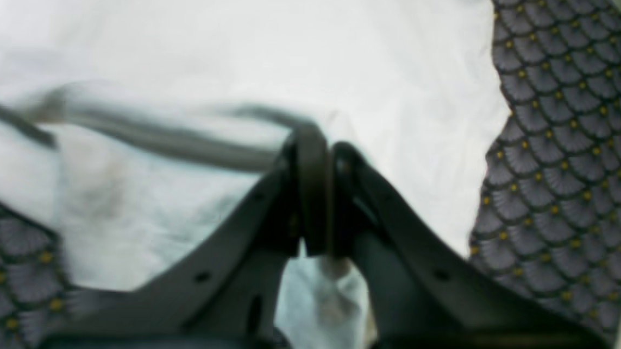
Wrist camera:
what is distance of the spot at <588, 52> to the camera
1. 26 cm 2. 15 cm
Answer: 1. 26 cm
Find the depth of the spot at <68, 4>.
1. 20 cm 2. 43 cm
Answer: 1. 20 cm
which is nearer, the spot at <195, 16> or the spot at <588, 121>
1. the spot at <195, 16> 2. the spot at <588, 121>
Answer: 1. the spot at <195, 16>
